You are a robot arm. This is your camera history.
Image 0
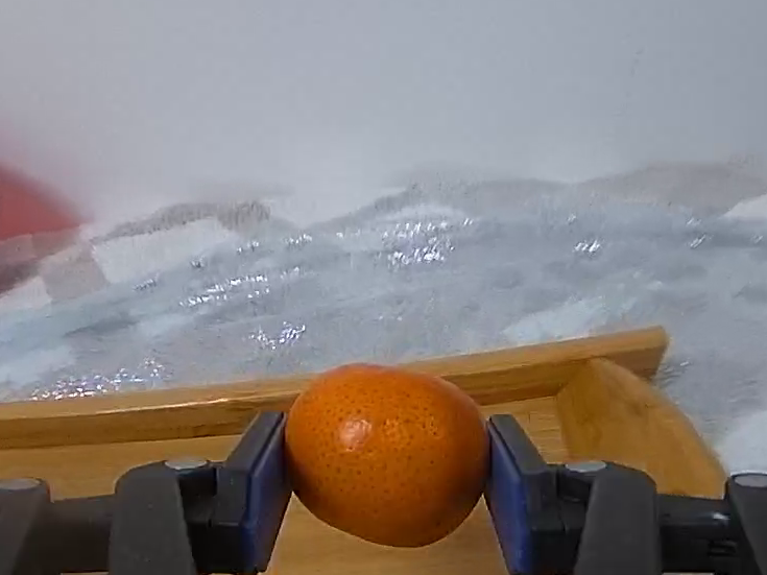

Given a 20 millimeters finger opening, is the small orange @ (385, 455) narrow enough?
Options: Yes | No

No

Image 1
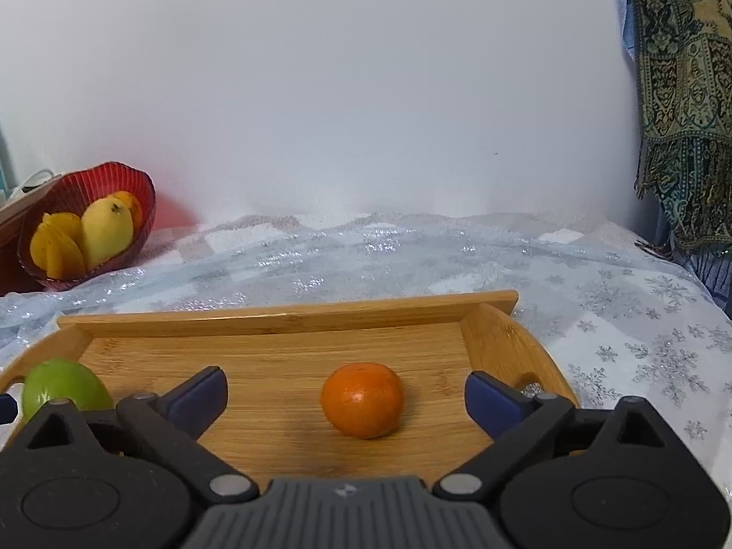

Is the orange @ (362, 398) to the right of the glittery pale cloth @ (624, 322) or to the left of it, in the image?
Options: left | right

left

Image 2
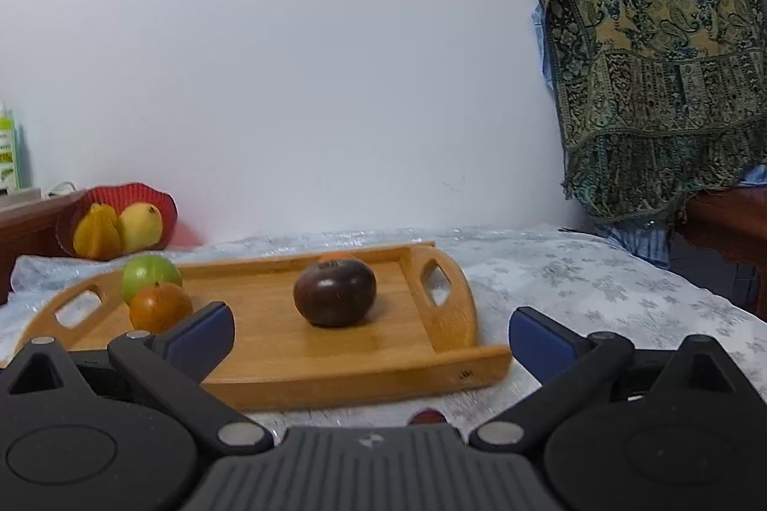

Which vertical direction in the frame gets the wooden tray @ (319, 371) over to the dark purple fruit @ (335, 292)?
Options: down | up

up

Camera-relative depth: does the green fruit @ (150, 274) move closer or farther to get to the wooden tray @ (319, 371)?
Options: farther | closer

closer

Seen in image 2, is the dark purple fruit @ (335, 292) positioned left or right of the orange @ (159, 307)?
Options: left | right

right

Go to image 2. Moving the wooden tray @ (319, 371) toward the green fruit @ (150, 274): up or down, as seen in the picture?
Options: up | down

up

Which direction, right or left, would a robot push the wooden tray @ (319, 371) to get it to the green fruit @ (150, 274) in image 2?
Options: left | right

left

